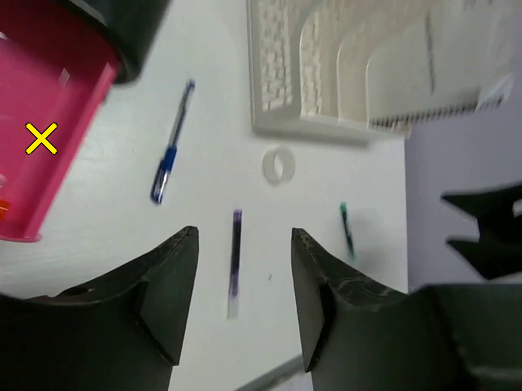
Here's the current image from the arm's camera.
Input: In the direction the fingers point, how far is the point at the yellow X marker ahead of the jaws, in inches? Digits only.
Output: 2.0
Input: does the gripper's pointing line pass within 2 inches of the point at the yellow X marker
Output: nope
